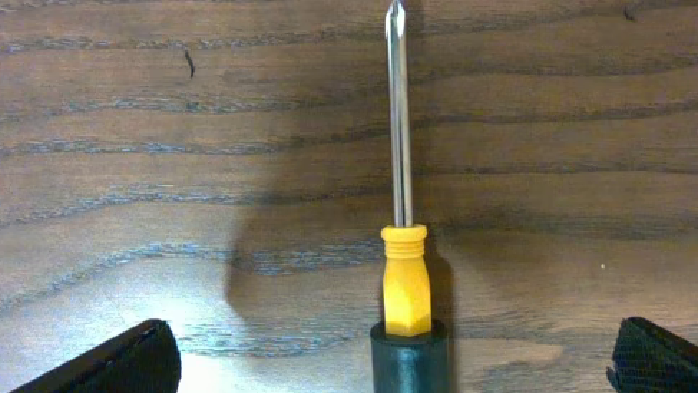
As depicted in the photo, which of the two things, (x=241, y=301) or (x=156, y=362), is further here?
(x=241, y=301)

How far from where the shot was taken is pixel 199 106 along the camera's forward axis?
11.4 cm

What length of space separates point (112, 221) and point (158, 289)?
0.065 ft

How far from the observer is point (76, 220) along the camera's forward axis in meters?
0.119

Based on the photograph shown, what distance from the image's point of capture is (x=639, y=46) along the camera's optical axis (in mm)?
106

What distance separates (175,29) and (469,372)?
11.0 cm

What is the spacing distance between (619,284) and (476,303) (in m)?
0.037

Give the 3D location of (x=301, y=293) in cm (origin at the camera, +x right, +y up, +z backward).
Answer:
(-1.1, -2.4, -11.7)

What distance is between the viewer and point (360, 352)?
0.117 meters

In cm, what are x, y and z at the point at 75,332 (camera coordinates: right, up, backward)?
(-6.8, -3.4, -12.1)

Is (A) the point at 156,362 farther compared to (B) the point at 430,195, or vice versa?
(B) the point at 430,195

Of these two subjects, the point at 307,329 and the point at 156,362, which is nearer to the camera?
the point at 156,362

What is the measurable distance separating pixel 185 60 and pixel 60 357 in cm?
8.0

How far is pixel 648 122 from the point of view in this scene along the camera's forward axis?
0.108 metres

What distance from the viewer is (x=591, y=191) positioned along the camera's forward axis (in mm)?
110

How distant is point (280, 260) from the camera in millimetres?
116

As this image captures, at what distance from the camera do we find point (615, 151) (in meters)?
0.109

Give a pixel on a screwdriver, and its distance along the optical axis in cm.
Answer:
(399, 132), 11.1 cm
